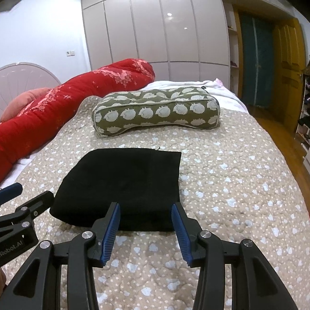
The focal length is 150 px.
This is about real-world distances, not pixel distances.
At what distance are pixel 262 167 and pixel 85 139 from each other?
1.734 feet

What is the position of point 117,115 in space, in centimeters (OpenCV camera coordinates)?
(-10.7, -11.5, 40.8)

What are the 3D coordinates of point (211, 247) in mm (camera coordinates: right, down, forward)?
(32, 49, 64)

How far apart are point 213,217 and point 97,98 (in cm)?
68.4

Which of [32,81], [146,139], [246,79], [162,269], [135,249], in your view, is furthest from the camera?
[246,79]

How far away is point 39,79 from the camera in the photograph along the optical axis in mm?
1107

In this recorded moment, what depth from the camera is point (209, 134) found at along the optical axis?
41.3 centimetres

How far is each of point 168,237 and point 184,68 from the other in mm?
2110

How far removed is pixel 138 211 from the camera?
18.2 centimetres

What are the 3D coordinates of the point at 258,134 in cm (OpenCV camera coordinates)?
(35.3, -7.9, 40.6)

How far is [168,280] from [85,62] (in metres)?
2.669

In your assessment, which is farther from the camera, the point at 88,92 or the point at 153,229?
the point at 88,92

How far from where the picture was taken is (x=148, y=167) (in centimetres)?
23.7

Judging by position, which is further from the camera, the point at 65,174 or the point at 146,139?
the point at 146,139

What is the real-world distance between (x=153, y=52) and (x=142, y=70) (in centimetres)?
91.2

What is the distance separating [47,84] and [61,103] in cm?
129.6

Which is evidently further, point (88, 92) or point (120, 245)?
point (88, 92)

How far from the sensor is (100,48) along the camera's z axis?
5.785 ft

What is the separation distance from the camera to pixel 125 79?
0.867 meters

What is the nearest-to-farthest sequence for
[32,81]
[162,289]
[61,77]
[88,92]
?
[162,289], [88,92], [32,81], [61,77]

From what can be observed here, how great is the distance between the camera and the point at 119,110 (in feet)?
1.337

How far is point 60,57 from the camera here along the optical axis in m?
1.353

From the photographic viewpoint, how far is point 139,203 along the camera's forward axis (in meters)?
0.188
